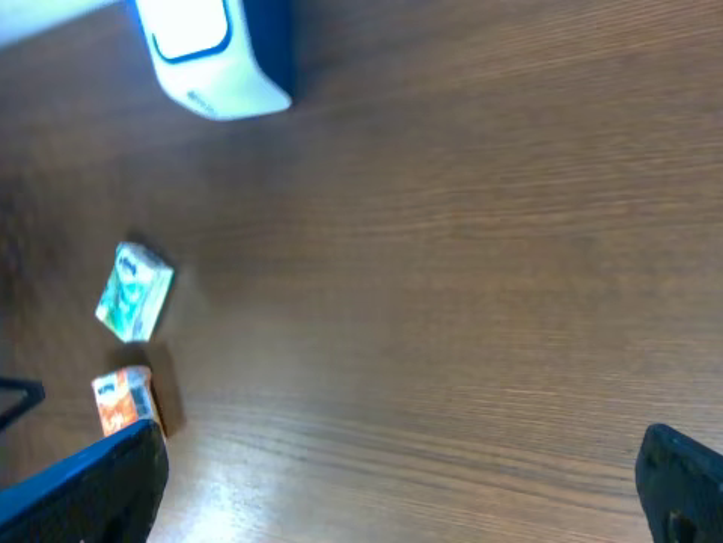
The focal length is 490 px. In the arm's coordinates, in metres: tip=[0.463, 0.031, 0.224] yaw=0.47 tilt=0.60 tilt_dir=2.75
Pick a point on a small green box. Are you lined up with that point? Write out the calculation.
Small green box: at (140, 278)
Going straight down, the gripper lands at: (551, 331)
Gap right in the picture ≈ -0.338 m
Gap up in the picture ≈ 0.030 m
Picture right, in the arm's axes = (cos(yaw), sin(yaw)) = (cos(0.47), sin(0.47)) = (0.892, 0.453)
Picture up, in the arm's axes = (-sin(yaw), cos(yaw)) = (-0.453, 0.892)
Move = gap right * picture right + gap up * picture up = -0.338 * (0.892, 0.453) + 0.030 * (-0.453, 0.892) = (-0.315, -0.126) m
Goal = tip + move = (0.463, 0.031) + (-0.315, -0.126) = (0.148, -0.095) m
Length of the move = sqrt((-0.315)^2 + (-0.126)^2) = 0.339 m
Lined up (within 0.02 m)? 0.339 >= 0.02, so no
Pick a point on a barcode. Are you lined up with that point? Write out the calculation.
Barcode: at (140, 400)
Going straight down, the gripper lands at: (551, 331)
Gap right in the picture ≈ -0.351 m
Gap up in the picture ≈ -0.080 m
Picture right, in the arm's axes = (cos(yaw), sin(yaw)) = (cos(0.47), sin(0.47)) = (0.892, 0.453)
Picture up, in the arm's axes = (-sin(yaw), cos(yaw)) = (-0.453, 0.892)
Move = gap right * picture right + gap up * picture up = -0.351 * (0.892, 0.453) + (-0.080) * (-0.453, 0.892) = (-0.277, -0.230) m
Goal = tip + move = (0.463, 0.031) + (-0.277, -0.230) = (0.186, -0.199) m
Length of the move = sqrt((-0.277)^2 + (-0.230)^2) = 0.360 m
Lined up (within 0.02 m)? 0.360 >= 0.02, so no
